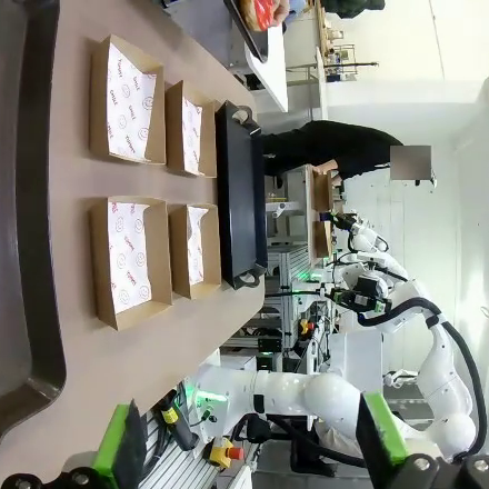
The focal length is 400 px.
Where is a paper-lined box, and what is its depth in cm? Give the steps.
Position in the image: (128, 225)
Edge pixels: (127, 197), (135, 323)
Size in the image = √((135 - 127)² + (323 - 197)²) = 126 px
True size ≈ 15.3 cm
Distance = focal length · true size / size in the image = 400 · 15.3 / 126 = 48.6 cm
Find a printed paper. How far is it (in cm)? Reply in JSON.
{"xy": [130, 88], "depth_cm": 47.1}
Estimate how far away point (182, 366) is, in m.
0.635
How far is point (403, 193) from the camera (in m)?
4.273
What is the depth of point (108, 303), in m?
0.420
